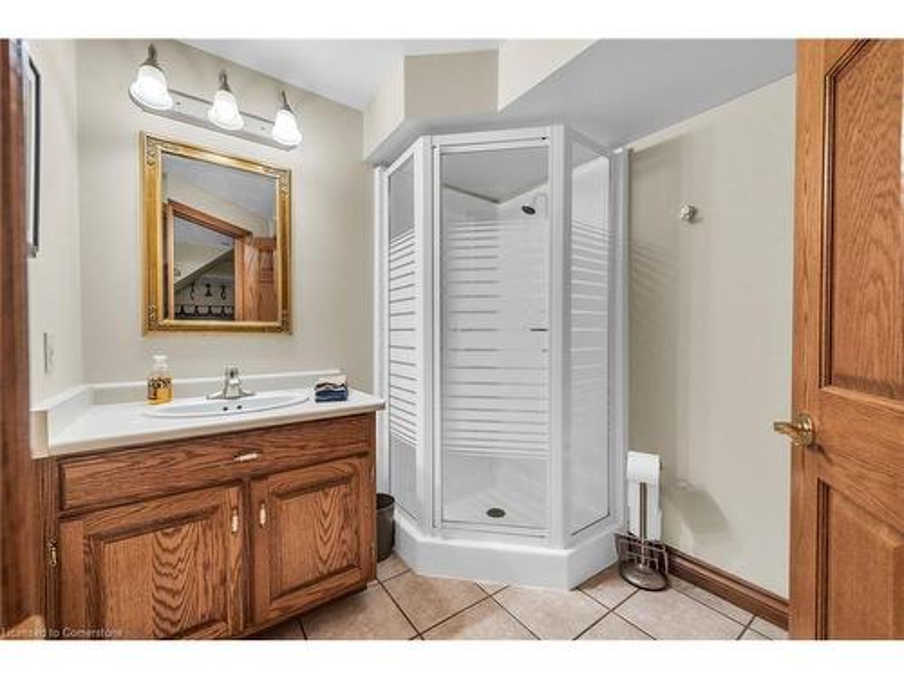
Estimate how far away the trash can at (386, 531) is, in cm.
187.3
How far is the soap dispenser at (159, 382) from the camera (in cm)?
150.0
